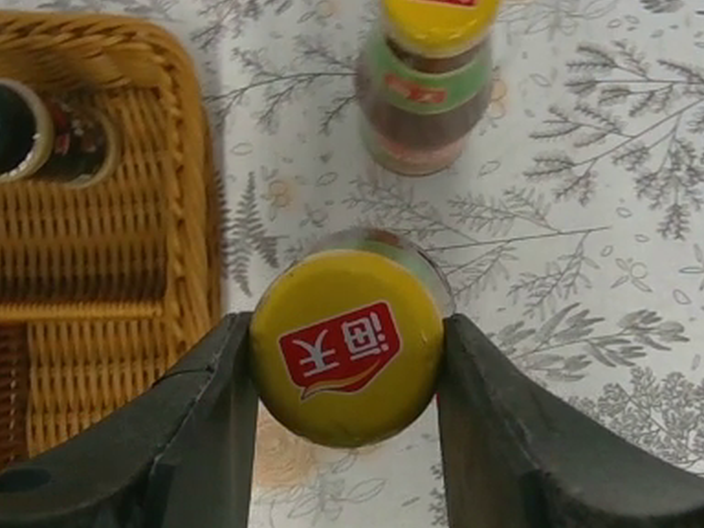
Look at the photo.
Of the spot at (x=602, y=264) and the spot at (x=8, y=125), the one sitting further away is the spot at (x=602, y=264).
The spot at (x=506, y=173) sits 390 millimetres from the camera.
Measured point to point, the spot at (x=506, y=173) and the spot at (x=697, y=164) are 93 millimetres apart.
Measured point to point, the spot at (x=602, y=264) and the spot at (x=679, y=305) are 42 millimetres apart.
